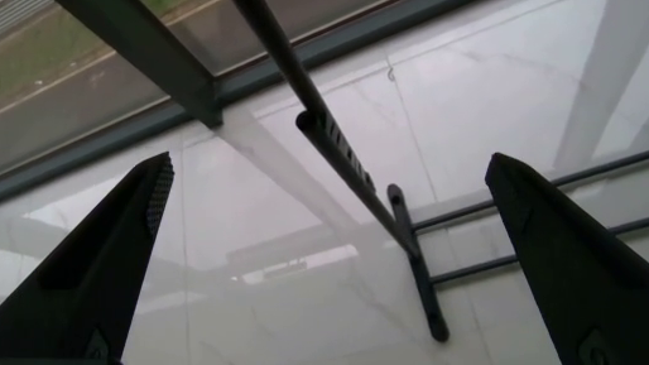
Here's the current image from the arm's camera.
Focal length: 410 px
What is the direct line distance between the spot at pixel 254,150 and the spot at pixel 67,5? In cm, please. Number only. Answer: 62
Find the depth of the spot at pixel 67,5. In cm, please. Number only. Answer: 83
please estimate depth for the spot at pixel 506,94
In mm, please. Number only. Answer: 1126
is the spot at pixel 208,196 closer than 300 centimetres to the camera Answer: Yes.
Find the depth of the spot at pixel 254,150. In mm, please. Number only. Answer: 1276
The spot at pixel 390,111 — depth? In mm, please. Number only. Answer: 1207
